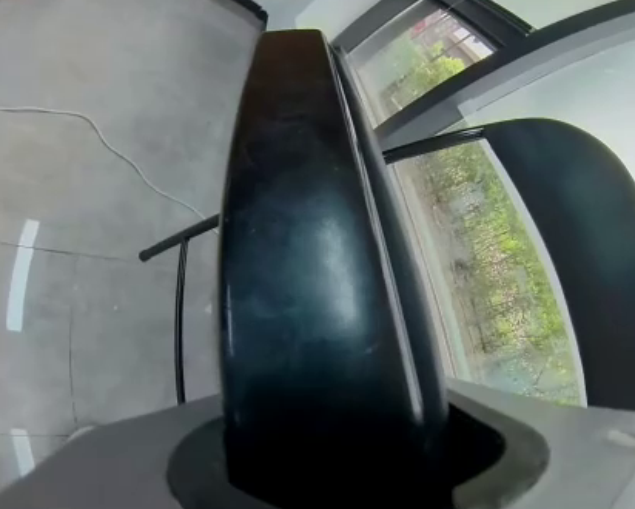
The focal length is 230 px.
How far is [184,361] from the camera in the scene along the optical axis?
0.535 meters

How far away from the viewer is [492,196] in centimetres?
56.2

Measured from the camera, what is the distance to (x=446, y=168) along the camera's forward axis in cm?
69.3

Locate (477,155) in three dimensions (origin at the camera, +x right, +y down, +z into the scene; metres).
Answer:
(0.494, -0.325, 0.603)

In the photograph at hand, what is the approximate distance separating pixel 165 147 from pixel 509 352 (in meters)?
1.218

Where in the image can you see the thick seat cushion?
[309, 298]

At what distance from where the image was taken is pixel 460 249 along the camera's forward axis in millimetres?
631

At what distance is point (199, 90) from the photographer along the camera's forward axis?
34.42 inches

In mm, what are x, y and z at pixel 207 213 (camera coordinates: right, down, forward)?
(-358, -132, 735)

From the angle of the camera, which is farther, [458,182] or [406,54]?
[406,54]

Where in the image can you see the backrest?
[584, 269]

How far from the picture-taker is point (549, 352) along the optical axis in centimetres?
38.5

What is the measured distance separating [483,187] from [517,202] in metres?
0.116

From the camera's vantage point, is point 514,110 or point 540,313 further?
point 514,110

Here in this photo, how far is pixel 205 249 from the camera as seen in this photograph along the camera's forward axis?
69.4 centimetres

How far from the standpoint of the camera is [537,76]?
0.422 meters

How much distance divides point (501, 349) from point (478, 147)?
62.3 cm

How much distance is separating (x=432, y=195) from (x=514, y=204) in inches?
10.73

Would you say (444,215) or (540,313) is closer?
(540,313)
